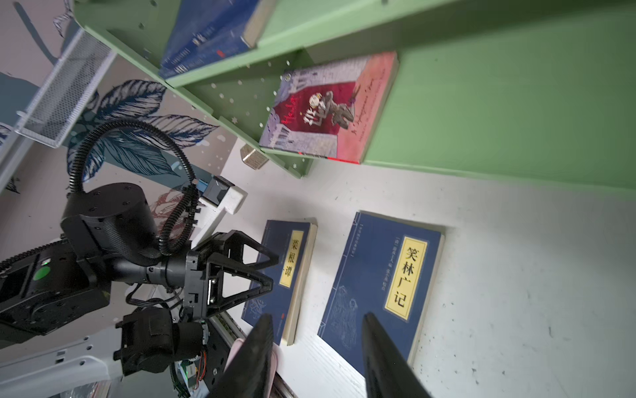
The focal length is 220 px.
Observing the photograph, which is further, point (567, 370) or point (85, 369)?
point (85, 369)

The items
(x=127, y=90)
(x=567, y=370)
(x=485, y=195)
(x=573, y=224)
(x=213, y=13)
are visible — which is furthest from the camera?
(x=127, y=90)

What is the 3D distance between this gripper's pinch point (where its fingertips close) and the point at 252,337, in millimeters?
28

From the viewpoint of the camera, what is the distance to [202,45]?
6.69 inches

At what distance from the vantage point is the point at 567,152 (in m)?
0.157

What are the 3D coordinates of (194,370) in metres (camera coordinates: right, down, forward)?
(-0.247, 0.329, 0.449)

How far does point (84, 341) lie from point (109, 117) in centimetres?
45.1

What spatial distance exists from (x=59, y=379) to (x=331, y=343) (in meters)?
0.376

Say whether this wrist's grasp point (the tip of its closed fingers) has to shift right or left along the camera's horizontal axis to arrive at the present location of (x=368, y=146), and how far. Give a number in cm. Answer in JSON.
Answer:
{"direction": "right", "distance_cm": 5.9}

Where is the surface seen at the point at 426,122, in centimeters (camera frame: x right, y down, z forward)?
(10.9, -6.8, 22.3)

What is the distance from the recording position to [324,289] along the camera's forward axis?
0.361 m

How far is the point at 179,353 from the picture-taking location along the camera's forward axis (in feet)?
1.360

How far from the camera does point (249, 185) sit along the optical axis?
0.575 meters

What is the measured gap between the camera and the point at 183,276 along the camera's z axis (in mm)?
277

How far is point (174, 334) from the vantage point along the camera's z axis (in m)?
0.419

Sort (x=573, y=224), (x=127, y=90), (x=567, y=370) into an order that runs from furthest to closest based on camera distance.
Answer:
(x=127, y=90)
(x=573, y=224)
(x=567, y=370)

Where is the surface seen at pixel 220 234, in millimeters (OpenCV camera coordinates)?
(-143, 54, 333)

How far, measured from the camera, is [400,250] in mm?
303

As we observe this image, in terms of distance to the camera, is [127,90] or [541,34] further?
[127,90]

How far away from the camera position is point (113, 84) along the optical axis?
52.6 centimetres

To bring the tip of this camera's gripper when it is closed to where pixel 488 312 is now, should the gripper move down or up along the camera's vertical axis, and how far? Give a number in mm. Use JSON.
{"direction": "down", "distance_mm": 70}

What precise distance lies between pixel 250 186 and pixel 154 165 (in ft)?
0.956

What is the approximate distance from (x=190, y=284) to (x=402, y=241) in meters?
0.268

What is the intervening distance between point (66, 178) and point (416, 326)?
0.745 m

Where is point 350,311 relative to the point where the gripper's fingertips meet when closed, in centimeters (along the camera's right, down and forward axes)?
(4.9, 10.2, 21.9)

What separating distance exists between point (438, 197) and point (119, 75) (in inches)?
28.72

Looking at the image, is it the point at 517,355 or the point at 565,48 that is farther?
the point at 517,355
